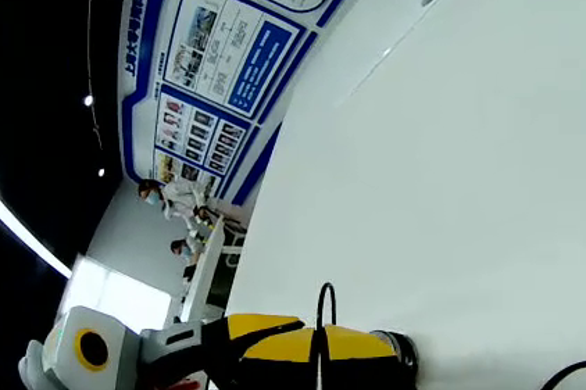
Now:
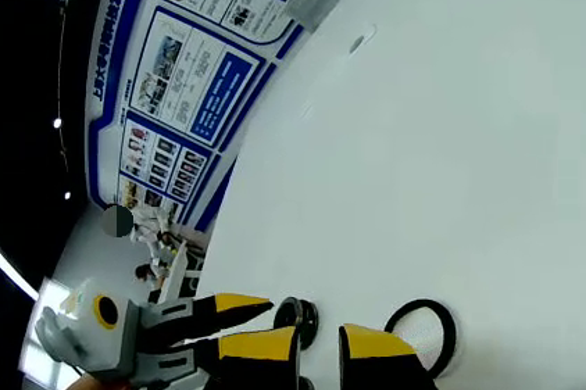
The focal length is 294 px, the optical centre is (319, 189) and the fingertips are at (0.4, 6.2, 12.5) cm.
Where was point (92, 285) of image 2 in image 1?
[75, 318]
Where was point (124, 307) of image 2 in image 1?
[118, 340]
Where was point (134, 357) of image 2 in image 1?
out of view
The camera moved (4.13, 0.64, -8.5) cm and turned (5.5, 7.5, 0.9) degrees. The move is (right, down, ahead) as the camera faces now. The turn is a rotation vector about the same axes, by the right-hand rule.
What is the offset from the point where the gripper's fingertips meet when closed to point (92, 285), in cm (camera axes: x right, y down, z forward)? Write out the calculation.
Match in image 1: (75, 318)
Lens distortion: too large to triangulate
Depth ≈ 18.2 cm
Right of the camera ≈ -19.0 cm
Down from the camera ≈ 8.0 cm
From the fingertips = (right, down, depth) - fingertips = (-19.0, 8.0, 18.2) - (0.4, 6.2, 12.5) = (-19.4, 1.8, 5.7) cm
If I closed now, would that point be between the fingertips? no
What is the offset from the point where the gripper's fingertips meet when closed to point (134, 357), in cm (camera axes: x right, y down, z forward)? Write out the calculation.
Match in image 1: out of view, so can't triangulate
Depth ≈ 18.0 cm
Right of the camera ≈ -15.5 cm
Down from the camera ≈ 14.0 cm
From the fingertips = (right, down, depth) - fingertips = (-15.5, 14.0, 18.0) - (0.4, 6.2, 12.5) = (-15.9, 7.8, 5.5) cm
If I closed now, would that point be between the fingertips? no
